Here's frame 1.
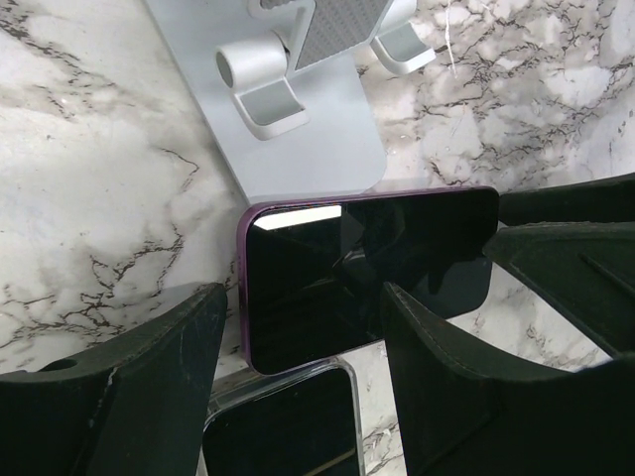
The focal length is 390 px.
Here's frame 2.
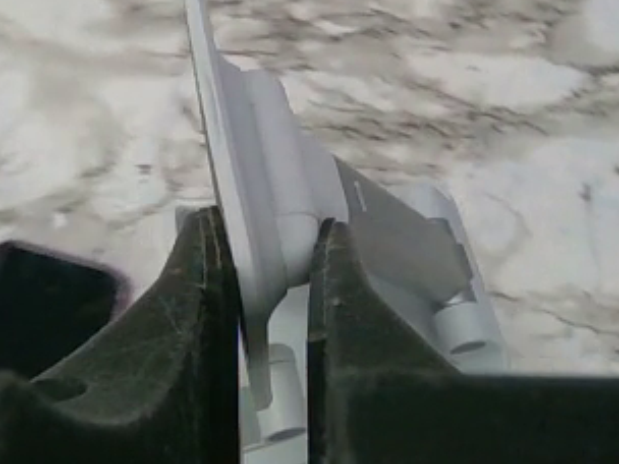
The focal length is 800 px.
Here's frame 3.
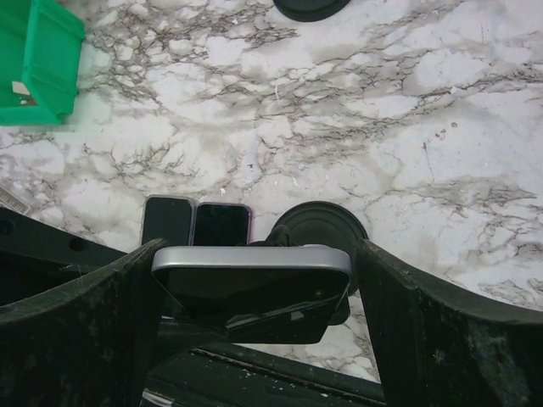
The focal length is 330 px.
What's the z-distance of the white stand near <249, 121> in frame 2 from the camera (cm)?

About 13.8 cm

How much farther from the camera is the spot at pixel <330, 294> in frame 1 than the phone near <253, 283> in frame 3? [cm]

3.5 cm

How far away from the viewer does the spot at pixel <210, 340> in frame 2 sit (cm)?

About 9.1 cm

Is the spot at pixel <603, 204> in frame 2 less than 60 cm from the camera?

Yes

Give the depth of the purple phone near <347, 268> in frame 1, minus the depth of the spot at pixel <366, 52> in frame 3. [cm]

-20.8 cm

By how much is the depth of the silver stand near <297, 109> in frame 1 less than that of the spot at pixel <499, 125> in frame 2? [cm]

23.3 cm

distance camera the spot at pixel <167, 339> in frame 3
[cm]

About 15.8 cm

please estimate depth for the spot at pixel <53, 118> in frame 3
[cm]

About 46.3 cm

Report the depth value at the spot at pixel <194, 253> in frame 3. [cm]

About 12.0 cm

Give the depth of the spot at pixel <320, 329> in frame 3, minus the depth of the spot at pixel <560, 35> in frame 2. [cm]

-16.6 cm

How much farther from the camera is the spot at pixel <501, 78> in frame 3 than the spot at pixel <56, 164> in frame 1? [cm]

21.1 cm

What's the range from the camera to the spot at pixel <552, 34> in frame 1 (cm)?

About 23.1 cm

